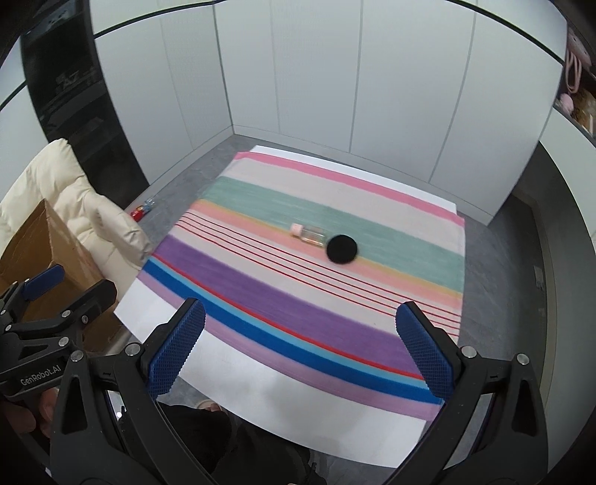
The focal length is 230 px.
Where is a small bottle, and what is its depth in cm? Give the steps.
Location: (311, 234)
Edge pixels: (290, 229), (325, 238)
Size in the image = √((325 − 290)² + (238 − 229)²) = 36 px
Physical size ≈ 6.3 cm
Depth = focal length × physical size / size in the image = 230 × 6.3 / 36 = 40.2 cm
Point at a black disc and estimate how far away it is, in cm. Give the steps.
Location: (342, 248)
Edge pixels: (326, 249), (357, 249)
Size in the image = 357 − 326 = 31 px
Physical size ≈ 5.3 cm
Depth = focal length × physical size / size in the image = 230 × 5.3 / 31 = 39.3 cm
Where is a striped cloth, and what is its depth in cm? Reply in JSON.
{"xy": [317, 320], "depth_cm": 31.8}
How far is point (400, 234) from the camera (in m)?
0.41
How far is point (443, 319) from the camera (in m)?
0.30
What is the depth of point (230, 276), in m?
0.36
